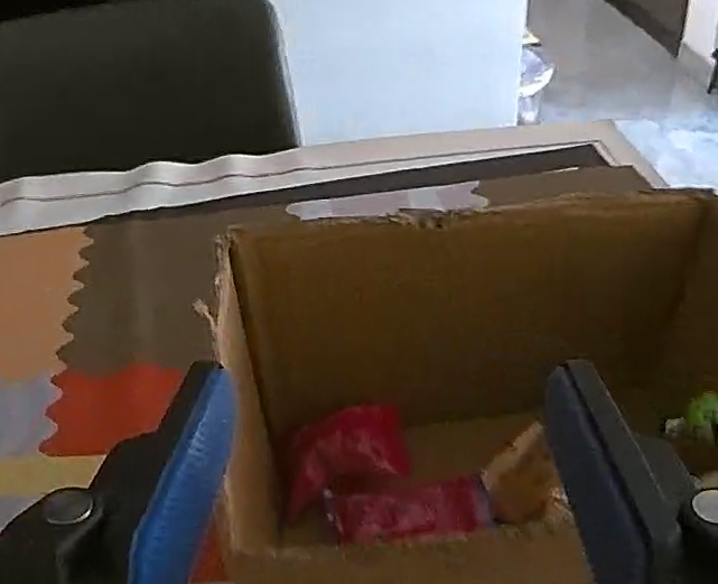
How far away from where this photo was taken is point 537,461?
13.48 inches

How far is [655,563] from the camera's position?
2.95 inches

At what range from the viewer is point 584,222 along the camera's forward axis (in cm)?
29.1

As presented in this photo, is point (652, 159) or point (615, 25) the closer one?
point (652, 159)

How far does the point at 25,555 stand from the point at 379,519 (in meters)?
0.25

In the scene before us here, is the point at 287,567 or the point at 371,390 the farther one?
the point at 371,390

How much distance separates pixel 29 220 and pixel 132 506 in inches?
21.06

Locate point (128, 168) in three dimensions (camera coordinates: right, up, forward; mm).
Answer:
(-242, 123, 683)

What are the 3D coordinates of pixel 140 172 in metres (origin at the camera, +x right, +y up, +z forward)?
(-0.200, 0.105, 0.600)

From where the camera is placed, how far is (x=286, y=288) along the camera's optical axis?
0.976 feet

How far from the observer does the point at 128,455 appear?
0.10 m

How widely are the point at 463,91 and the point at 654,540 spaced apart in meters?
1.44

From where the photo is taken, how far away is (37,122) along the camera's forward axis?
659 mm

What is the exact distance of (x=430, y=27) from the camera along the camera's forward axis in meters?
1.32

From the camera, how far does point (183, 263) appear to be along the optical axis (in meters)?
0.50

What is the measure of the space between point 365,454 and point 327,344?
5.5 centimetres

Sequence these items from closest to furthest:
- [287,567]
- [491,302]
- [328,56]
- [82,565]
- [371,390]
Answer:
[82,565]
[287,567]
[491,302]
[371,390]
[328,56]

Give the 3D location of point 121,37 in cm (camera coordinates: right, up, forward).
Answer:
(-25.2, 25.9, 65.5)

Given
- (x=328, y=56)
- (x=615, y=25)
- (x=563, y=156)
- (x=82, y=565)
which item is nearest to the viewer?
(x=82, y=565)

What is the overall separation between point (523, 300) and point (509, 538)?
0.16 meters

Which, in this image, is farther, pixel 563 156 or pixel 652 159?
pixel 652 159

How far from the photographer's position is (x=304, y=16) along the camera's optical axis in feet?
4.16

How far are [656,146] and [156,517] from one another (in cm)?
222.0
